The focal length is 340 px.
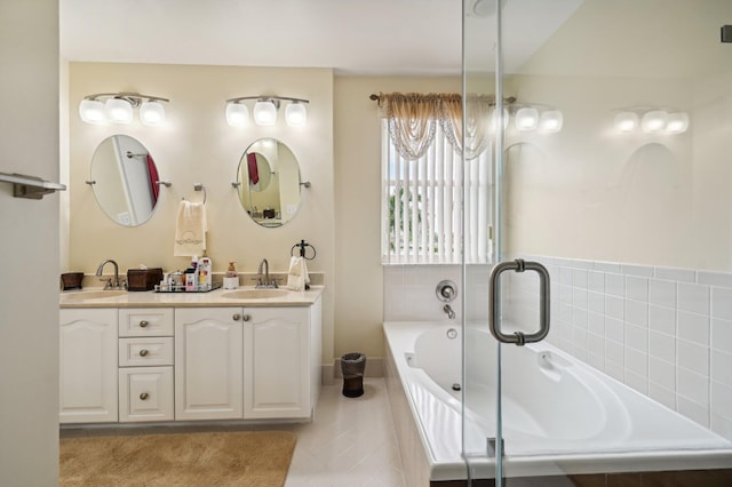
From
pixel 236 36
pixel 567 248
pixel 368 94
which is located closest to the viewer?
pixel 567 248

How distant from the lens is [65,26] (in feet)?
7.30

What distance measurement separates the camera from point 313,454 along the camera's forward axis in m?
1.94

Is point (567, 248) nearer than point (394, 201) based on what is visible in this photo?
Yes

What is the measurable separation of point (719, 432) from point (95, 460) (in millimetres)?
2796

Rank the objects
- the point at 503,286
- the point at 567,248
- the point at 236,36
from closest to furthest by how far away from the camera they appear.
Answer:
the point at 503,286
the point at 567,248
the point at 236,36

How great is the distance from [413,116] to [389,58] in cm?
47

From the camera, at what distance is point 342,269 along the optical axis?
9.58 feet

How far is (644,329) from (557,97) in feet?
3.45

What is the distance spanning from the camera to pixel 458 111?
9.36 feet

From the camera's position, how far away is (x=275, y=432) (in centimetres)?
215

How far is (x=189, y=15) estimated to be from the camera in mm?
2133

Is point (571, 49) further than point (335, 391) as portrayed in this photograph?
No

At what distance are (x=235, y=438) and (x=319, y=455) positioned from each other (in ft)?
1.84

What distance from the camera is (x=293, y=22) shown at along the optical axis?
219 centimetres

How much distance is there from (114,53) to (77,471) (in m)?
2.75

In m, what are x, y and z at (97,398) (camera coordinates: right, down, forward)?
(-1.65, 0.95, 2.10)

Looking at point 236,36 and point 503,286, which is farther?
point 236,36

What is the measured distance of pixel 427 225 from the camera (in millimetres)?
2908

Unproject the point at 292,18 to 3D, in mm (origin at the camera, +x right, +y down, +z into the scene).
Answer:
(-465, -1417, 2158)

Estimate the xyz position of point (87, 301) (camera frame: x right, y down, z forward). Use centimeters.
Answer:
(-173, 36, 213)

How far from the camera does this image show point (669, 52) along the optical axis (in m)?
1.25

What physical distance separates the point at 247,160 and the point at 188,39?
35.1 inches
